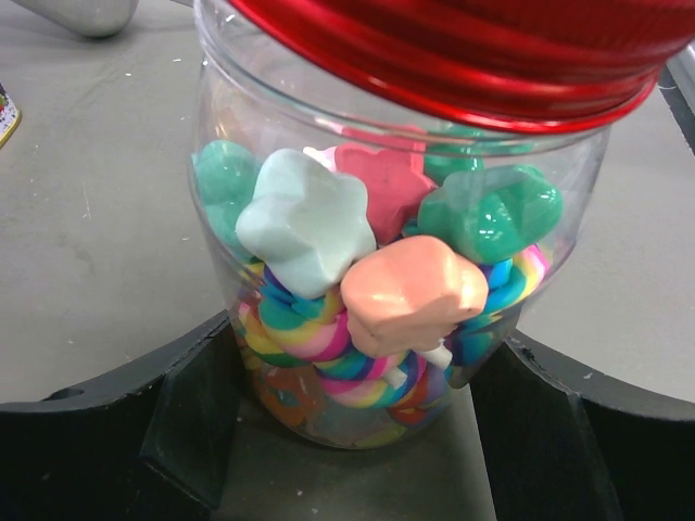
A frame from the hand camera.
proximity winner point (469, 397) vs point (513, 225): Point (513, 225)
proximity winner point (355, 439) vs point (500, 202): Point (500, 202)
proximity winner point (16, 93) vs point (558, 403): Point (558, 403)
